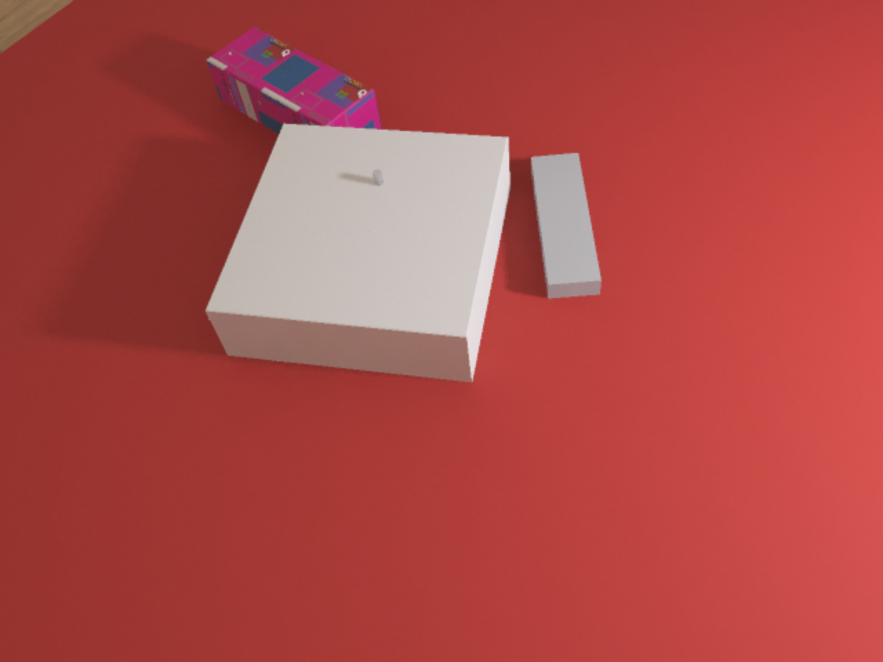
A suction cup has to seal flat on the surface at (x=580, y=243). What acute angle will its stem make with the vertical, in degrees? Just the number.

0

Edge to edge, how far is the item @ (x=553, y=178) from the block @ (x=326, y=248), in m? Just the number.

0.013

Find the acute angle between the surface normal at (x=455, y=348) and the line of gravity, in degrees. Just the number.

90

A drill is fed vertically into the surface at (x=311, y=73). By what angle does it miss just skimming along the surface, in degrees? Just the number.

90

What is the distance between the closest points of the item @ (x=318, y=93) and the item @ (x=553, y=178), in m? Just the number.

0.100

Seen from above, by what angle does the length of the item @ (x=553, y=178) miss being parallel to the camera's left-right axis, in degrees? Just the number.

88

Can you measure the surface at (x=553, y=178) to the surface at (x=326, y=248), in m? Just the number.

0.139

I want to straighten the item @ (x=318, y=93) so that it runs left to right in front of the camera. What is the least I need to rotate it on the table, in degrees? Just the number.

41

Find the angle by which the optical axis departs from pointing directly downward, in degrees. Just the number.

36

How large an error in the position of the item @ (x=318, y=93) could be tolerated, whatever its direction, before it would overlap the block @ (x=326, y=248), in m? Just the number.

0.006

